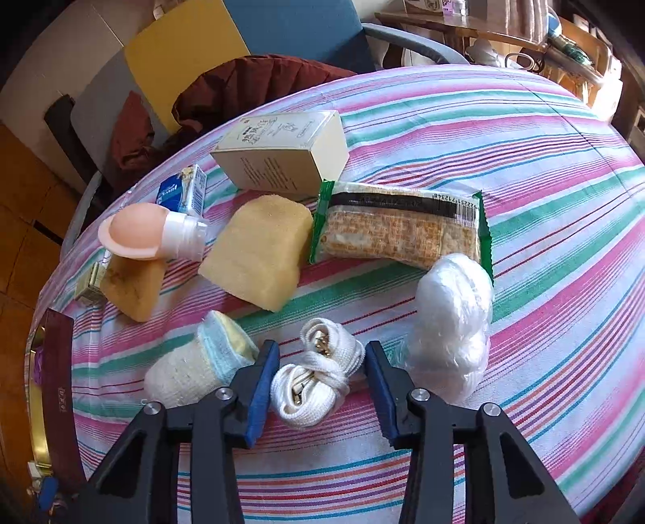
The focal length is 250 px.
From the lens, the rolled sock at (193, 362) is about 10.1cm away.
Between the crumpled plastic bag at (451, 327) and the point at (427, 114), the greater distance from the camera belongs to the point at (427, 114).
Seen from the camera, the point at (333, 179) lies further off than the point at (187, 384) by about 7.9cm.
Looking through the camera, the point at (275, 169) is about 16.6cm away.
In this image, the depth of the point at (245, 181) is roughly 19.6cm.
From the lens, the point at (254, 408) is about 7.5cm away.
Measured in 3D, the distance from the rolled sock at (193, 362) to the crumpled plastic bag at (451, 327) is 11.3cm.
